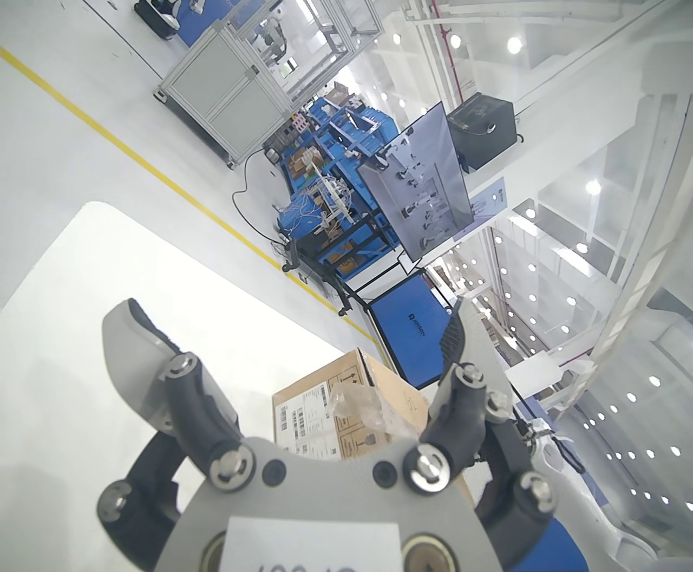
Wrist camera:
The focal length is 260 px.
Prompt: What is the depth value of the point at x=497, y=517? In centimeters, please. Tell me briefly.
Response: From where the picture was taken, the point at x=497, y=517 is about 5.9 centimeters away.

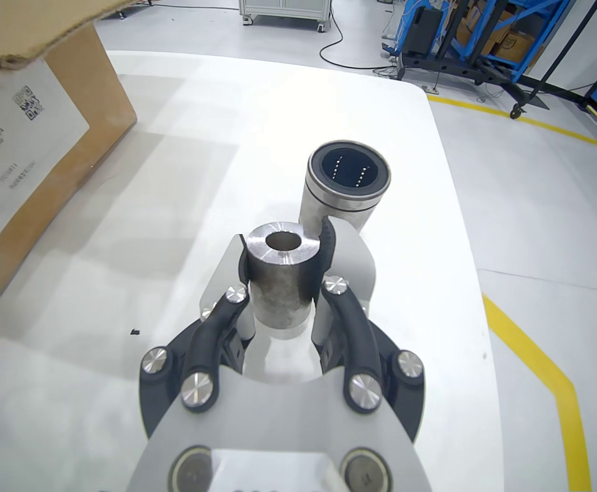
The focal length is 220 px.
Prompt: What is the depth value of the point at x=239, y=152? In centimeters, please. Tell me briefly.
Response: From where the picture was taken, the point at x=239, y=152 is about 23.7 centimeters away.

